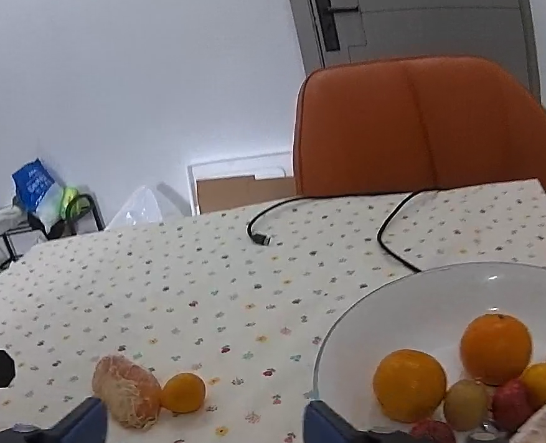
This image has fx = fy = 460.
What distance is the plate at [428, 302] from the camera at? 28.6 centimeters
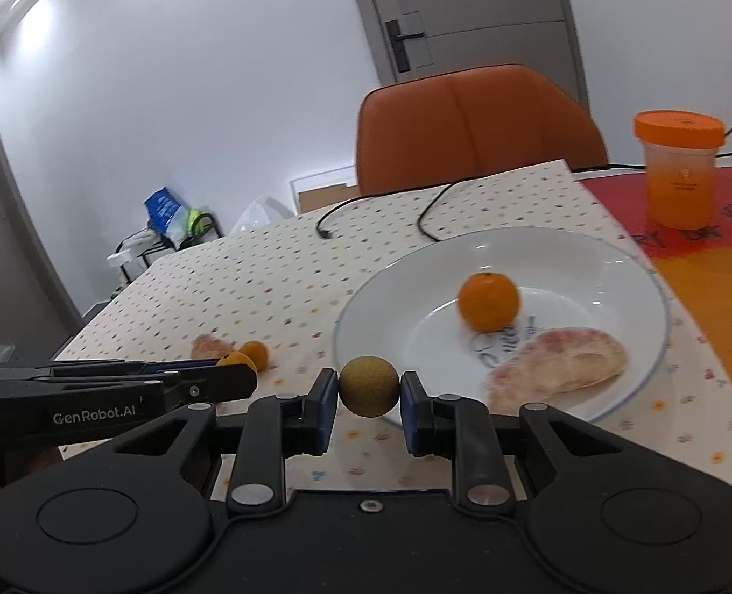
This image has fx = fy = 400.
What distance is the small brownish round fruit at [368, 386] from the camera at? 13.2 centimeters
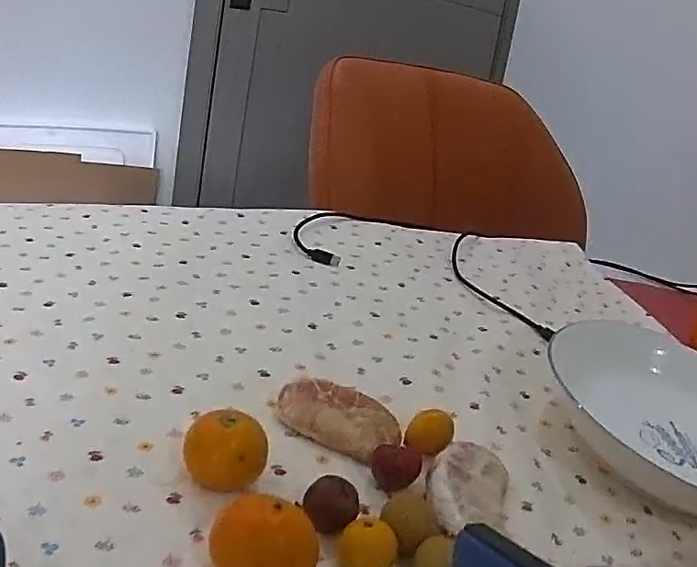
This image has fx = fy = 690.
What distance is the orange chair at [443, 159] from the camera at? 90.1 centimeters
